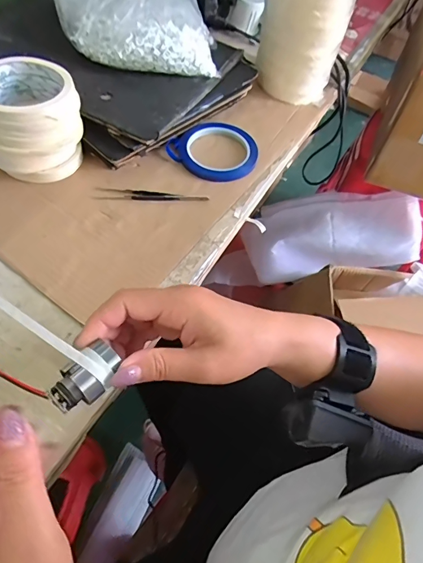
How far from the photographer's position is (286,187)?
1463 mm

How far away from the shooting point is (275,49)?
52.0 cm

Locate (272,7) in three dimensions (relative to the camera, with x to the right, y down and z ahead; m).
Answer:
(0.077, -0.349, 0.484)

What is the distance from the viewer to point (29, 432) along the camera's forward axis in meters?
0.195

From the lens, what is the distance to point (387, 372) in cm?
32.0

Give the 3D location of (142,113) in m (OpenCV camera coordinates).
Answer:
(-0.082, -0.201, 0.454)

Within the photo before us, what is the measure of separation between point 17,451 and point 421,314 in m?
0.823

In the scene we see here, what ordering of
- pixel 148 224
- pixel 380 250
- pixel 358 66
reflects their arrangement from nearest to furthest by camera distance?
pixel 148 224, pixel 358 66, pixel 380 250

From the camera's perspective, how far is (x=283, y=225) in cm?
101.4

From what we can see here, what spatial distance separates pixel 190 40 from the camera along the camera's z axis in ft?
1.570

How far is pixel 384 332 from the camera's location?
0.334 meters

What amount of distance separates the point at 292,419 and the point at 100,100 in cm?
41.5

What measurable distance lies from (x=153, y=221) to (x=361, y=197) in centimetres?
64.7

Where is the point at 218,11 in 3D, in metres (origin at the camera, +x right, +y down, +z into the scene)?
(0.011, -0.442, 0.620)

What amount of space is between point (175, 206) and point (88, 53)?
0.779 feet

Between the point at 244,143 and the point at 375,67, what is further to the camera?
the point at 375,67

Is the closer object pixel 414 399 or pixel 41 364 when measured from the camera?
pixel 414 399

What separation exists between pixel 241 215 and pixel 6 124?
268 mm

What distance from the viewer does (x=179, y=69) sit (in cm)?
48.6

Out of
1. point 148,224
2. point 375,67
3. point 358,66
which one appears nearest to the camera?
point 148,224

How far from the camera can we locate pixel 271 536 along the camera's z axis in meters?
0.335

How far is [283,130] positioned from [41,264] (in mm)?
367

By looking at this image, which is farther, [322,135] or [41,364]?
[322,135]
